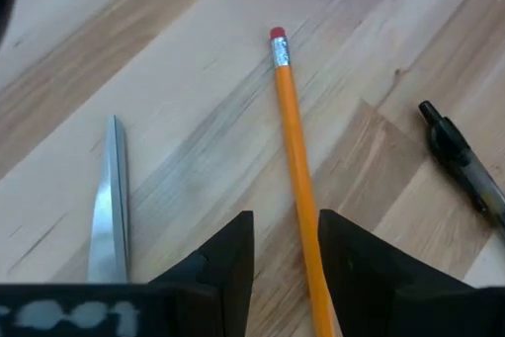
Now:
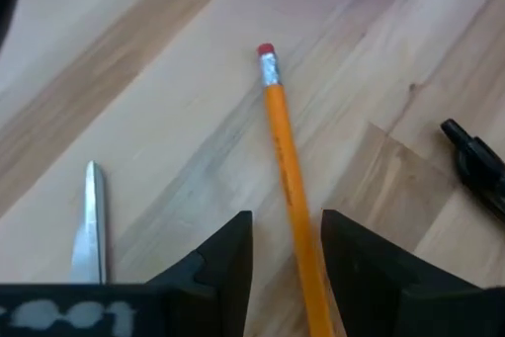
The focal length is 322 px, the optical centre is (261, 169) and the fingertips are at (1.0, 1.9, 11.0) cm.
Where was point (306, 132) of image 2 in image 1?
[309, 104]
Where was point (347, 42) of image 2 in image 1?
[344, 29]
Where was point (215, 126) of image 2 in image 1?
[229, 92]
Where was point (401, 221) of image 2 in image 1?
[383, 181]
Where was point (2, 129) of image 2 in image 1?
[20, 76]
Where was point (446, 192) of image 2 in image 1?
[418, 160]
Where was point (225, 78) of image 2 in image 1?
[239, 50]
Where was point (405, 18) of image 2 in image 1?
[396, 11]
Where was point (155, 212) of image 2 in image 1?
[172, 164]
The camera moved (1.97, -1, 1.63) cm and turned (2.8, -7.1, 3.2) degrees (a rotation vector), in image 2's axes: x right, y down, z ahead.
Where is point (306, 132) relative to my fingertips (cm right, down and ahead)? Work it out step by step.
In image 1: (309, 104)
Lens distortion: small
Corrected for the turn = (309, 104) rotated by (-2.8, 7.1, -3.2) degrees = (347, 115)
Disparity in x = 347 - 306 = 41 px
Pixels from centre = 347 - 261 = 86 px
Depth = (focal length × move right - pixels from centre × move ahead) / disparity = (322 × 1.97 - 86 × 1.63) / 41 = (634.34 - 140.18) / 41 = 494.16 / 41 = 12.1 cm
Right of the camera = (x - centre x) × depth / focal length = (306 - 261) × 12.1 / 322 = 1.7 cm
Down from the camera = (y - centre y) × depth / focal length = (132 - 169) × 12.1 / 322 = -1.4 cm
Offset = (right, down, depth) - fingertips = (1.7, -1.4, 12.1) - (1.0, 1.9, 11.0) = (0.7, -3.3, 1.1) cm
Between the fingers? no
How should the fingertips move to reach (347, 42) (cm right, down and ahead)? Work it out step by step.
In image 1: (344, 29)
Lens distortion: small
Corrected for the turn = (344, 29) rotated by (-2.8, 7.1, -3.2) degrees = (378, 37)
Disparity in x = 378 - 347 = 31 px
Pixels from centre = 378 - 261 = 117 px
Depth = (focal length × move right - pixels from centre × move ahead) / disparity = (322 × 1.97 - 117 × 1.63) / 31 = (634.34 - 190.71) / 31 = 443.63 / 31 = 14.3 cm
Right of the camera = (x - centre x) × depth / focal length = (347 - 261) × 14.3 / 322 = 3.8 cm
Down from the camera = (y - centre y) × depth / focal length = (42 - 169) × 14.3 / 322 = -5.6 cm
Offset = (right, down, depth) - fingertips = (3.8, -5.6, 14.3) - (1.0, 1.9, 11.0) = (2.8, -7.5, 3.3) cm
Between the fingers? no
